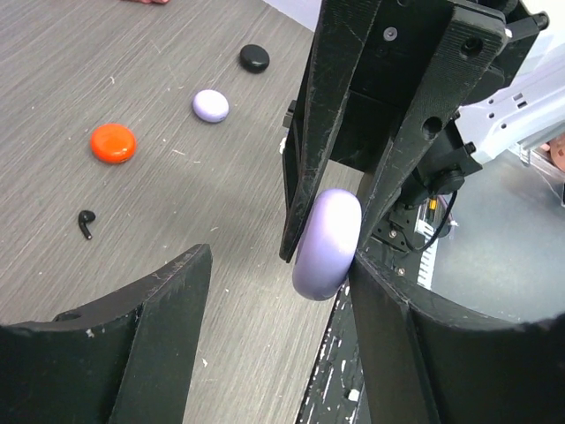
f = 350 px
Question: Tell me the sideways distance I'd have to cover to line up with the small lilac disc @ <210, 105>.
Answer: 9.8 cm left or so.

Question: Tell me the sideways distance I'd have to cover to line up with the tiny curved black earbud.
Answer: 20.8 cm left or so.

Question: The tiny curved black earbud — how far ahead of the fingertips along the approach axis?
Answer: Around 14.8 cm to go.

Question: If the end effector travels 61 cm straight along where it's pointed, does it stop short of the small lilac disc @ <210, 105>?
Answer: Nope.

